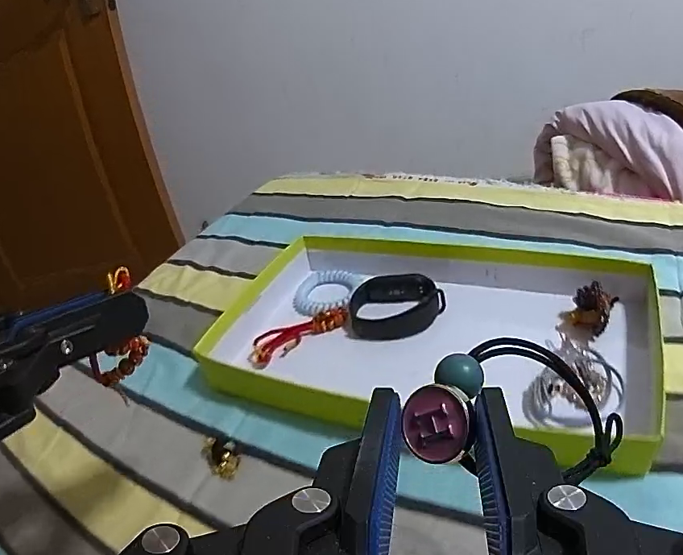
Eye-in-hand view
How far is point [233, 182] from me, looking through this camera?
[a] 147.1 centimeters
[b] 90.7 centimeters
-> [a] 147.1 centimeters
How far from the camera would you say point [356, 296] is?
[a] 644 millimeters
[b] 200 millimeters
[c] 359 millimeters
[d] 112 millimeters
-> [c] 359 millimeters
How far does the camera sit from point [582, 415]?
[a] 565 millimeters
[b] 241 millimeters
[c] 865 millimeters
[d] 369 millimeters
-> [b] 241 millimeters
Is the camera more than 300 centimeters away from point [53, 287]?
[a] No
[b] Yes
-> [a] No
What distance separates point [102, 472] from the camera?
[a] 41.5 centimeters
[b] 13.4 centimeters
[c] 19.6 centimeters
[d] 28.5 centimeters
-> [d] 28.5 centimeters
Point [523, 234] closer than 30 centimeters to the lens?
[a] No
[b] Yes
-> [a] No
